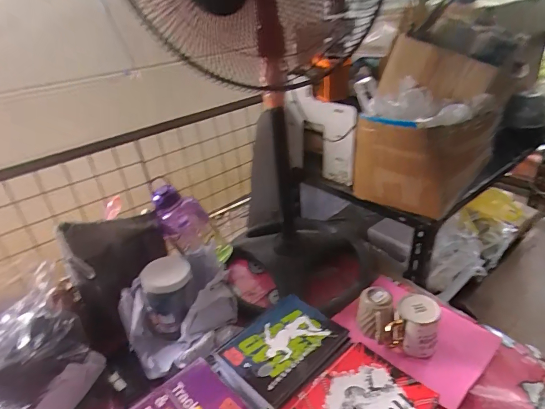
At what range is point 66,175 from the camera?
2.502ft

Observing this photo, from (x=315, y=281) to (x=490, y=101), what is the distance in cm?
56.4

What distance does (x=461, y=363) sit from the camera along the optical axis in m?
0.69

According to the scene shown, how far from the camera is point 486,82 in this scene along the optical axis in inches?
31.16

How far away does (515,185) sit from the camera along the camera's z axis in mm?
1497

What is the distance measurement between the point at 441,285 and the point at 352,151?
40.6cm

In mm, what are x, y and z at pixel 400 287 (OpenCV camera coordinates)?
(312, 202, 894)

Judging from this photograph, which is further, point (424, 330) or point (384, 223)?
point (384, 223)

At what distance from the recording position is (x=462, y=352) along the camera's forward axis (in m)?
0.70

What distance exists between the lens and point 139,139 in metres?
0.85

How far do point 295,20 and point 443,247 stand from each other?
0.78 m

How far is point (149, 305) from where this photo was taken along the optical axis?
743mm

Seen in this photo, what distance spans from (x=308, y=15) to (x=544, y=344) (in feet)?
3.84

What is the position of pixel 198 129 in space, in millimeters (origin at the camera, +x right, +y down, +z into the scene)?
(-188, -191, 939)

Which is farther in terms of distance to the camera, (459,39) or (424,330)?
(459,39)

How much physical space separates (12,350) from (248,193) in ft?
2.31

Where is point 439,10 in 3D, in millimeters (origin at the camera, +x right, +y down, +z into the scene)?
(385, -449, 849)

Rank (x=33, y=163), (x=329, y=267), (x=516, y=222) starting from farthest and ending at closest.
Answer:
1. (x=516, y=222)
2. (x=329, y=267)
3. (x=33, y=163)

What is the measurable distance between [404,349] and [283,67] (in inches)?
23.31

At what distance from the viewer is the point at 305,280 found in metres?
0.94

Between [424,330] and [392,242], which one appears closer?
[424,330]

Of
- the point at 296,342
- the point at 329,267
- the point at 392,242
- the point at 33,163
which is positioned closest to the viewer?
the point at 296,342

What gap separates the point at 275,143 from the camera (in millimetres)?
1092
